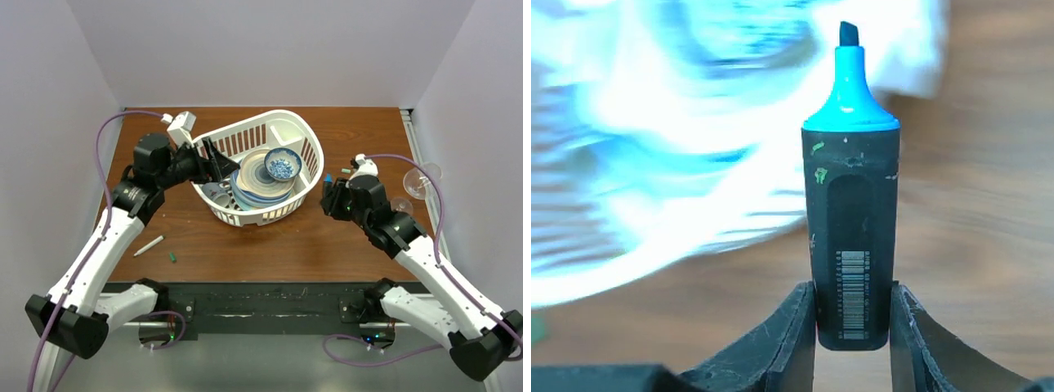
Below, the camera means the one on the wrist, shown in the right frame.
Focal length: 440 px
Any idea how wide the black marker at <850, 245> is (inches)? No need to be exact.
~1 in
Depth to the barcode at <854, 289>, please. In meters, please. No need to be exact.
~0.14 m
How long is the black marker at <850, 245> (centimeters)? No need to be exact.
~10 cm
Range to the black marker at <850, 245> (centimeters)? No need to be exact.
~13 cm
